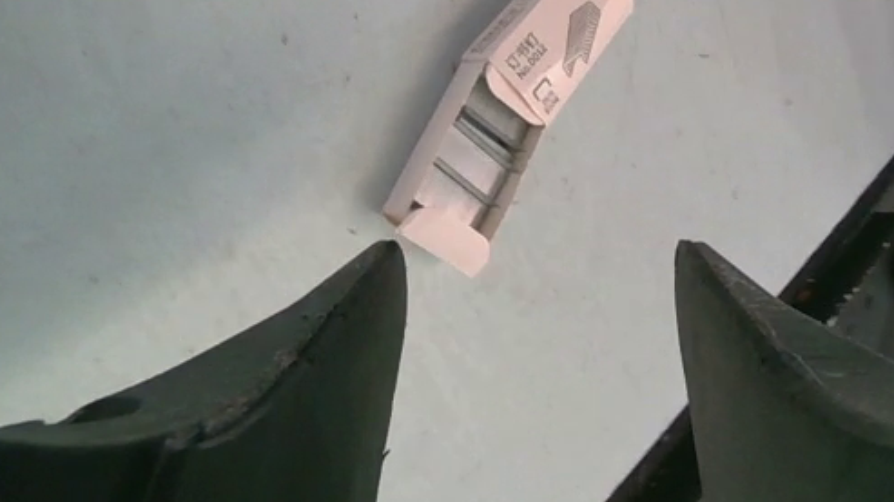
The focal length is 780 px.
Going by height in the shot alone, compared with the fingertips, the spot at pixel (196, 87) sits higher.
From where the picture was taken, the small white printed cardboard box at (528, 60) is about 9.0 inches away.
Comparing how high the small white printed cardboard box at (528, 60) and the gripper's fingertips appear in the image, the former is higher.
